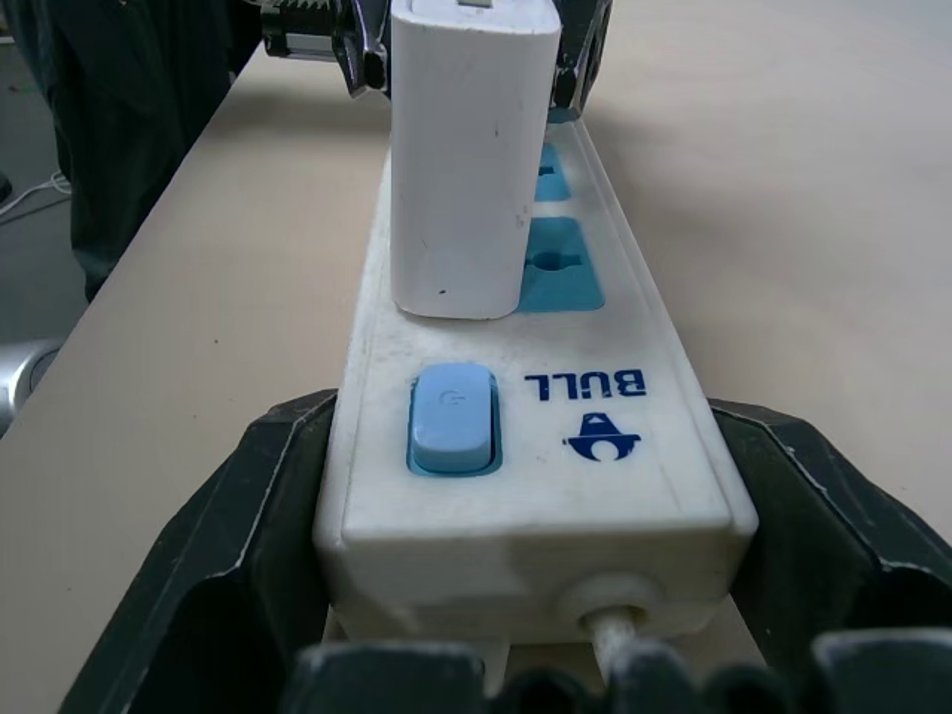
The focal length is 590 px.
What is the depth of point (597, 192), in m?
0.13
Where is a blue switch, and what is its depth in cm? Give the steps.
Location: (451, 412)
Opposite edges: (411, 418), (491, 418)
Size in pixels = 491 - 411 = 80 px
Actual size ≈ 1.0 cm
Distance from the camera = focal length · actual size / size in pixels = 590 · 1.0 / 80 = 7.4 cm
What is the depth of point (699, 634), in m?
0.09
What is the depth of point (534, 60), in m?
0.07
